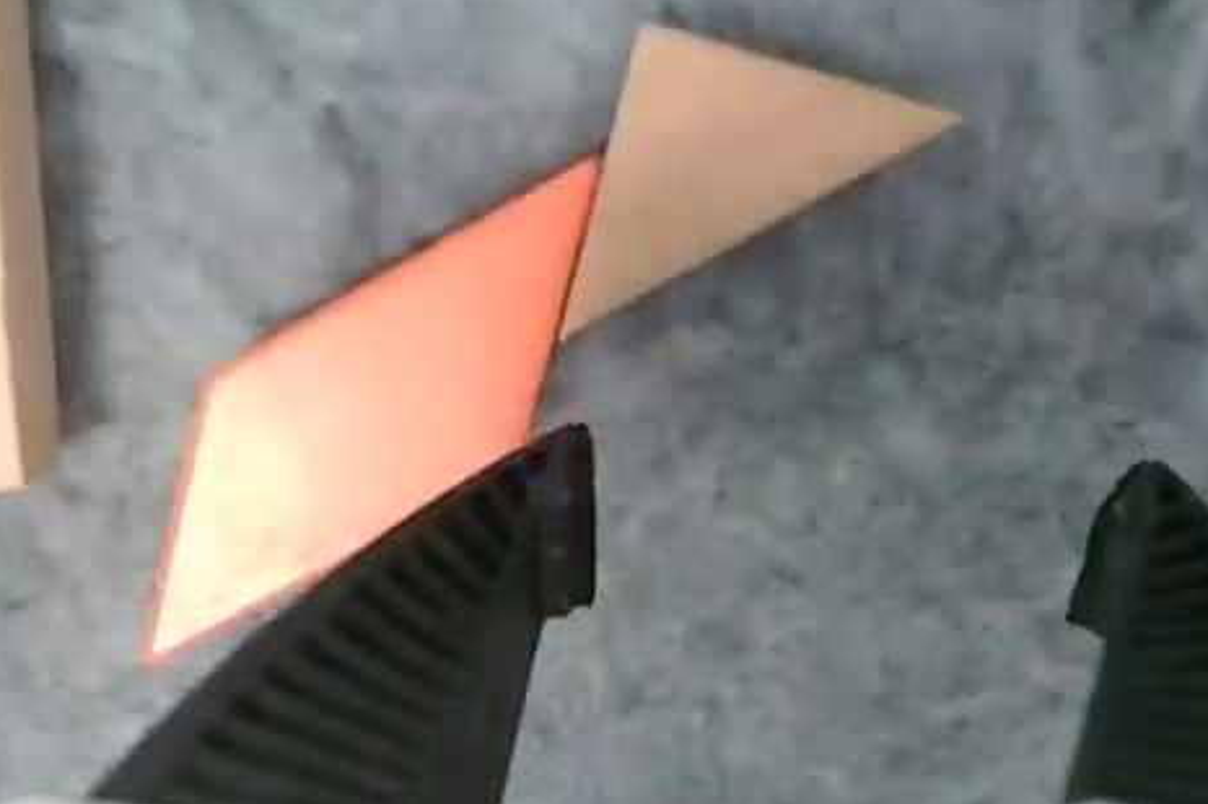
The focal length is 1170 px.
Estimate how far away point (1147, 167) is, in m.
0.13
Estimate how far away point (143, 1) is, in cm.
12.4
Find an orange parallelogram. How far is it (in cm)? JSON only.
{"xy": [369, 408], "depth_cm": 12.6}
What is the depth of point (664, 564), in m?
0.14
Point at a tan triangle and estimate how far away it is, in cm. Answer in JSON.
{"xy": [729, 175], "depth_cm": 12.2}
